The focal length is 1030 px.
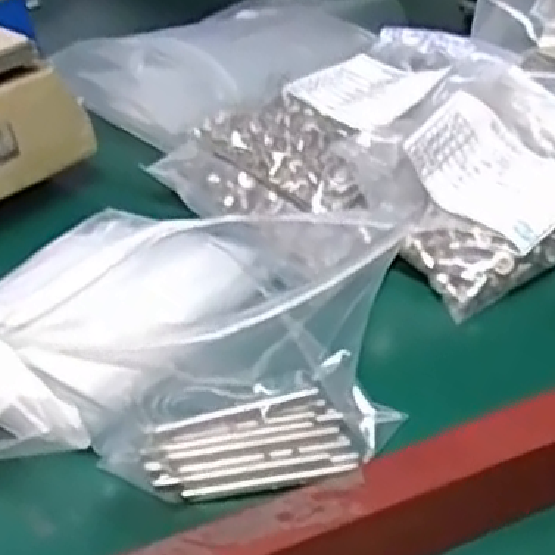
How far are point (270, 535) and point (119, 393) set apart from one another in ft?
0.414

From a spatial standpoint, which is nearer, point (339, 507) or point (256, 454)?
point (339, 507)

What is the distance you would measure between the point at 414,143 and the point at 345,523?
255mm

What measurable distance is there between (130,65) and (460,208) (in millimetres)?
320

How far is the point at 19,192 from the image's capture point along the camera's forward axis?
2.262ft

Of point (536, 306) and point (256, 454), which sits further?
point (536, 306)

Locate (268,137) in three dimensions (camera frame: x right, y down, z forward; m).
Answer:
(-0.005, -0.085, 0.629)

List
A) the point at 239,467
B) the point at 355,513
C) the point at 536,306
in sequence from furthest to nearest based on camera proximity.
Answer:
the point at 536,306, the point at 239,467, the point at 355,513

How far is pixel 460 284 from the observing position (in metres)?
0.546

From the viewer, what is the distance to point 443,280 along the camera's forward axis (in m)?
0.552

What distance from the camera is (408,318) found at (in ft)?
1.919

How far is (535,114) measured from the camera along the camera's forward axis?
0.631 m

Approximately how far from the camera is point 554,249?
22.13 inches

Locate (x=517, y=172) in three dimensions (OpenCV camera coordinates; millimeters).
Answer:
(139, -60, 595)

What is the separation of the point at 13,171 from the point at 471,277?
0.318 metres

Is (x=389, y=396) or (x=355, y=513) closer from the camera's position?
(x=355, y=513)

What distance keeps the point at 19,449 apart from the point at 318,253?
0.659 feet

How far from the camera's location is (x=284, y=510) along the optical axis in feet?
1.268

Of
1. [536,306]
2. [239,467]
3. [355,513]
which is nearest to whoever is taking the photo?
[355,513]

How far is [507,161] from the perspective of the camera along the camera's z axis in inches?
23.39

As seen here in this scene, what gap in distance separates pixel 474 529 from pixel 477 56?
13.06 inches

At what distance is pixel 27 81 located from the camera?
66.6 cm

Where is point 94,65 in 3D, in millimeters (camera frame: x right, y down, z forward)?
(-140, -162, 800)
